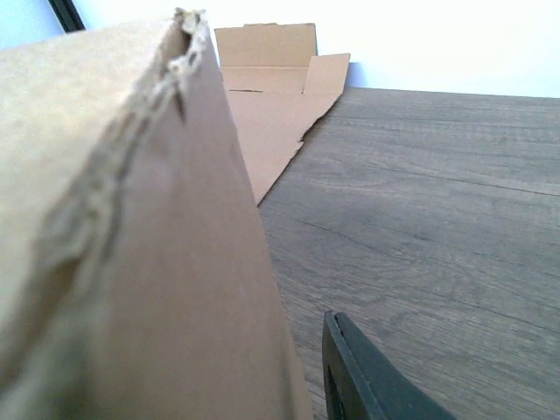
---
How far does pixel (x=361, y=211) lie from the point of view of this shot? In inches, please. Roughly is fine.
It's about 11 in away.
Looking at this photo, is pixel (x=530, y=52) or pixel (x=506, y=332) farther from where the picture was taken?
Pixel (x=530, y=52), I'd say.
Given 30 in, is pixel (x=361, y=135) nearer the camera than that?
Yes
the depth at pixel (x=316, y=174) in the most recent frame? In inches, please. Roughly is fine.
I'd say 13 in.
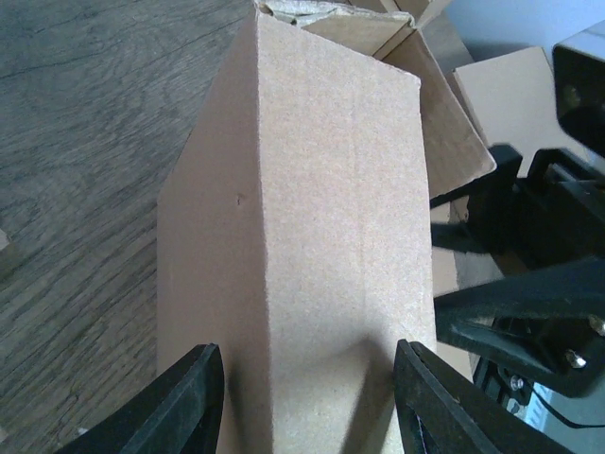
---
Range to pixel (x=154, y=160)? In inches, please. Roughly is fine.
Around 10 in.
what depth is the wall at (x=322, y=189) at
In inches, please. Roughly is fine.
Approximately 4 in.
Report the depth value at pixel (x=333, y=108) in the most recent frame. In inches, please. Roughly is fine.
About 4 in from the camera.
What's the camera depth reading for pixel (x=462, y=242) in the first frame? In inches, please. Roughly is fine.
About 9 in from the camera.
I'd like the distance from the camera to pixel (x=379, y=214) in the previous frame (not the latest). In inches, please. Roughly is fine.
Its depth is about 11 in.
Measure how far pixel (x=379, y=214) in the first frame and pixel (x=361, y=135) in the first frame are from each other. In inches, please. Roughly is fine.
Roughly 5 in.
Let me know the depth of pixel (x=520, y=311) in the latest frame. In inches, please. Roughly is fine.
5 in or so.
